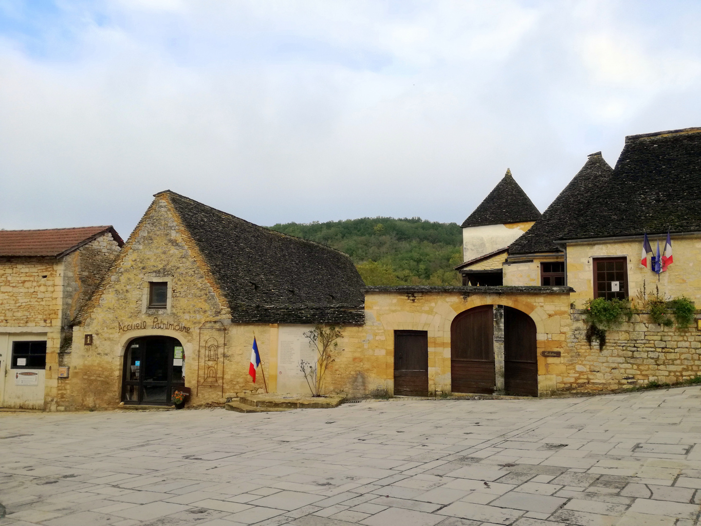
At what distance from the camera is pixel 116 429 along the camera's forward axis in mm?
12609

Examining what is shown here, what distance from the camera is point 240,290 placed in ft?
57.7

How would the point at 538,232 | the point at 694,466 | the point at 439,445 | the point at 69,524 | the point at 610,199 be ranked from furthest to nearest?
the point at 538,232 > the point at 610,199 > the point at 439,445 > the point at 694,466 > the point at 69,524

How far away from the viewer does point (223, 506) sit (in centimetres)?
554

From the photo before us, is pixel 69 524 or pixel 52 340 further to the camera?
pixel 52 340

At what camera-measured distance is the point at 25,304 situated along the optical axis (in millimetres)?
17875

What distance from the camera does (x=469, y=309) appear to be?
48.8ft

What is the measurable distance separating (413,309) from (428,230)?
2513 inches

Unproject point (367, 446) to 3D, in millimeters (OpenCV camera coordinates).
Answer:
(280, 2981, 8617)

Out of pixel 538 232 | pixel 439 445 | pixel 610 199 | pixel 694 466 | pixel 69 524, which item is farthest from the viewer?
pixel 538 232

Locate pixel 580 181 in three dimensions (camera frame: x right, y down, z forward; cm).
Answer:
(904, -319, 2089)

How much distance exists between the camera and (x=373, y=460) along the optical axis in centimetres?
757

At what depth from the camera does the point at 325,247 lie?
99.8 ft

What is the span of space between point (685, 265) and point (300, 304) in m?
12.5

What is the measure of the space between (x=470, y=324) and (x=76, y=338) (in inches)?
500

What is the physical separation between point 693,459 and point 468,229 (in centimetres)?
2020

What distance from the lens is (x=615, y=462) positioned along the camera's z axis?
675 cm

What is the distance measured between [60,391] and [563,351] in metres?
15.6

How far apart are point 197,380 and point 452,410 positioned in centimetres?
816

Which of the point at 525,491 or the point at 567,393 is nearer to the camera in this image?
the point at 525,491

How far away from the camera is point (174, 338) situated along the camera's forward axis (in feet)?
56.2

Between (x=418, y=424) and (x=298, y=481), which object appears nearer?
(x=298, y=481)

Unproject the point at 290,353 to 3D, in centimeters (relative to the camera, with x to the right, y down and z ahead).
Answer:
(-180, 273, 1599)
